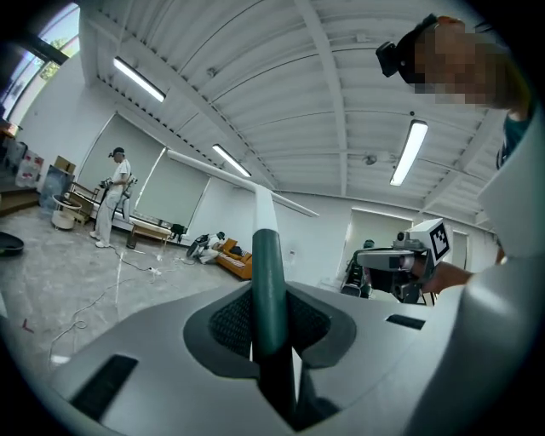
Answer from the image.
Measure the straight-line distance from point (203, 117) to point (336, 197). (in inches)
112.2
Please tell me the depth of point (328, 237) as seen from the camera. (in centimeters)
233.0
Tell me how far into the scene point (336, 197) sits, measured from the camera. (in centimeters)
249.0
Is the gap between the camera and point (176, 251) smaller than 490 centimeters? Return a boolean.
True
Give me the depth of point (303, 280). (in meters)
2.248
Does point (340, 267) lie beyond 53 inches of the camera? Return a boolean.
True
